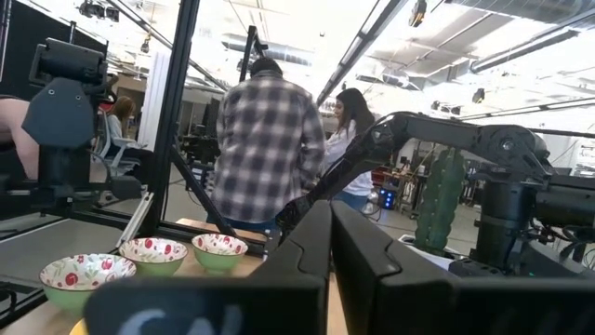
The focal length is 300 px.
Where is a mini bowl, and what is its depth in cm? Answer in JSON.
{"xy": [211, 243], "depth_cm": 61.0}
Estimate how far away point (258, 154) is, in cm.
101.1
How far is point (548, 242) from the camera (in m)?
0.41
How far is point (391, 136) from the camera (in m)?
0.56
